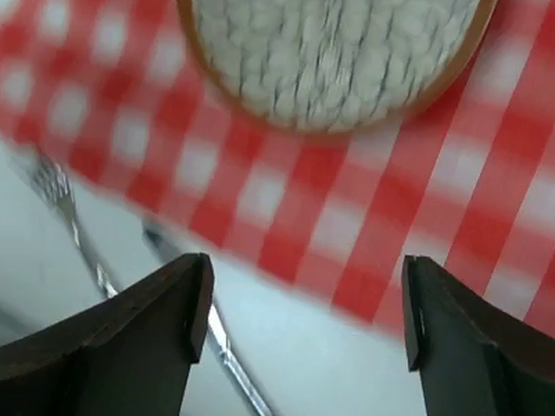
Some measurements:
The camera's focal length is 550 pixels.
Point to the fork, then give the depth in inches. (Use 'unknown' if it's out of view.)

[65, 217], 18.1 inches

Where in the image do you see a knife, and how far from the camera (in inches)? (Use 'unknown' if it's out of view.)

[237, 383], 16.1 inches

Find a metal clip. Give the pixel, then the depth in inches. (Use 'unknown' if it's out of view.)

unknown

